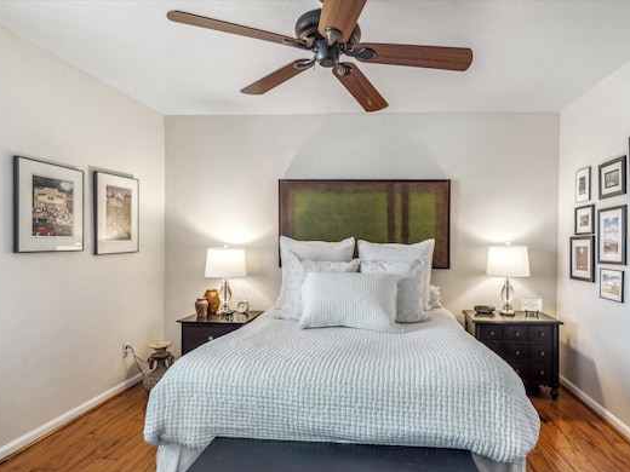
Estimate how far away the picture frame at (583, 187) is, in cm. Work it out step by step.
Edge pixels: (583, 167), (582, 202)
Actual size ≈ 30.0 cm
Size in the image = sqrt((583 - 582)^2 + (202 - 167)^2) = 35 px
Focal length ≈ 360 px
Depth = focal length * actual size / size in the image = 360 * 30.0 / 35 = 308.6 cm
